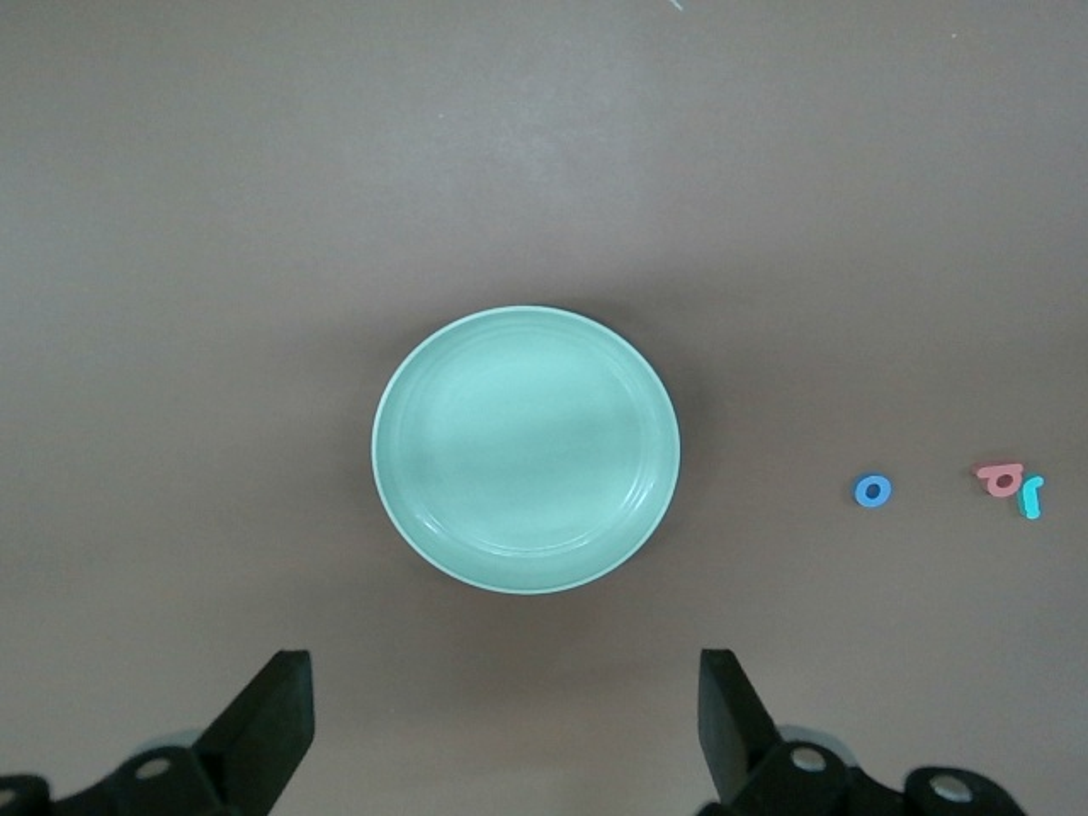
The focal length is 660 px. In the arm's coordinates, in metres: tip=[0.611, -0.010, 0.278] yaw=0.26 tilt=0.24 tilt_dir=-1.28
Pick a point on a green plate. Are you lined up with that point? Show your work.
Green plate: pixel (527, 446)
Spot straight below the gripper: (528, 375)
Gap right in the picture ≈ -0.003 m
Gap up in the picture ≈ -0.049 m
Picture right, in the arm's axes = (cos(yaw), sin(yaw)) = (cos(0.26), sin(0.26)) = (0.966, 0.257)
Picture up, in the arm's axes = (-sin(yaw), cos(yaw)) = (-0.257, 0.966)
Move = gap right · picture right + gap up · picture up = -0.003 · (0.966, 0.257) + (-0.049) · (-0.257, 0.966) = (0.010, -0.048) m
Goal = tip + move = (0.611, -0.010) + (0.010, -0.048) = (0.621, -0.058) m
Distance to move = √(0.010² + (-0.048)²) = 0.049 m
Lined up (within 0.02 m)? 0.049 ≥ 0.02, so no
